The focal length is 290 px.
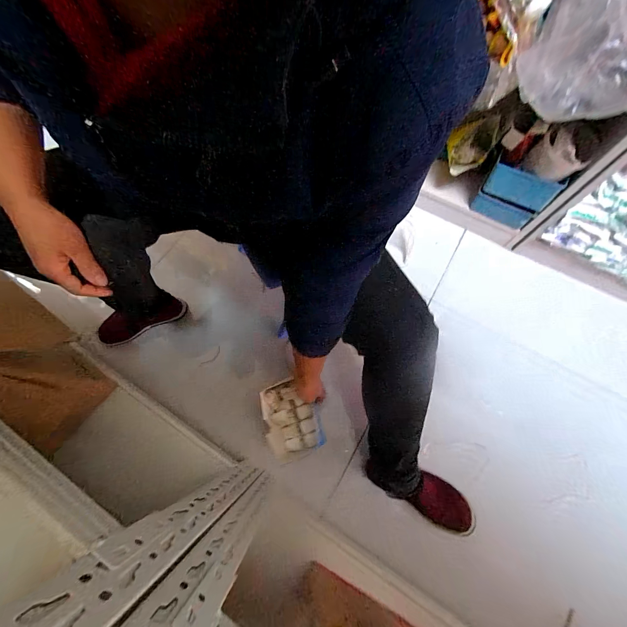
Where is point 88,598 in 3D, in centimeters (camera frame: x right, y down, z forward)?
(-14.4, 18.2, 18.4)

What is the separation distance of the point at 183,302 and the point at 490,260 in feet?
3.274

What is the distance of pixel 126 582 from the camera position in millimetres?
211

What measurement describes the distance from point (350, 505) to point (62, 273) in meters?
0.699

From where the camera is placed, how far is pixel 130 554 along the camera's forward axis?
0.234 m

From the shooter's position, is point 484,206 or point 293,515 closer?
point 293,515

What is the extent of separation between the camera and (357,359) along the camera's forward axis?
2.658ft

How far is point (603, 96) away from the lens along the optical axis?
1.676 feet

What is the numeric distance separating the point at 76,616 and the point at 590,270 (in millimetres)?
1085

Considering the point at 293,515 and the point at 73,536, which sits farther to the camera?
the point at 293,515

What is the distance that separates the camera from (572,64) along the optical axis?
0.484 metres

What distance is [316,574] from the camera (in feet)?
1.776

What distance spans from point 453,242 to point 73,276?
3.179 feet

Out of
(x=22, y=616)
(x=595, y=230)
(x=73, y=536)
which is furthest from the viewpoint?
(x=595, y=230)

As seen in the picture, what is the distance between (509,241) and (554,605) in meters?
1.507

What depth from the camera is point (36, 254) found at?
347mm

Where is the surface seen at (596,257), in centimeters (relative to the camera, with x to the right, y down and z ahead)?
(74.1, -14.8, 75.5)

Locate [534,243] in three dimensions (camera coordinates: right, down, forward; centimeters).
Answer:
(63.7, -20.2, 82.8)

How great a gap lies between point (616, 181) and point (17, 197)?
110.3 cm

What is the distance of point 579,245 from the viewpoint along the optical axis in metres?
0.764

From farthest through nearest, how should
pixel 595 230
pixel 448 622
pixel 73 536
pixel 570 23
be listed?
1. pixel 595 230
2. pixel 448 622
3. pixel 570 23
4. pixel 73 536

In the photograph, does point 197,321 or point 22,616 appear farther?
point 197,321

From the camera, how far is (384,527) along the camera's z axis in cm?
63.4
